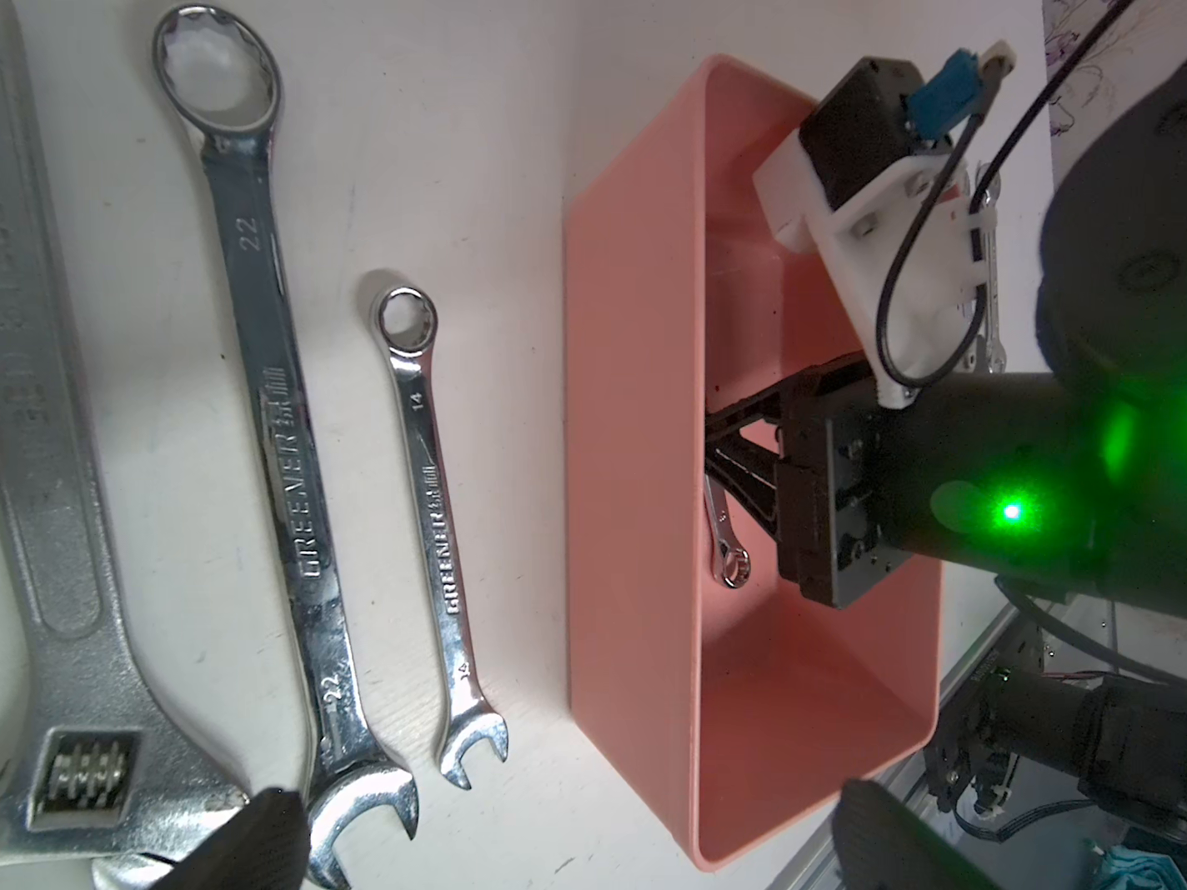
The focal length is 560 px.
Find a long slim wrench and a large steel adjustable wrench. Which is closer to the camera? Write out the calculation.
Long slim wrench: at (476, 723), depth ≈ 21.9 cm
Large steel adjustable wrench: at (114, 786), depth ≈ 15.4 cm
Depths: 15.4 < 21.9
Closer to the camera: large steel adjustable wrench
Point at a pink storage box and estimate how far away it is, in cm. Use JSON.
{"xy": [748, 696], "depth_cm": 27.5}
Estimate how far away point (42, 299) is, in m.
0.14
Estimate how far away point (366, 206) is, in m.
0.19
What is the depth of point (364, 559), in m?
0.19
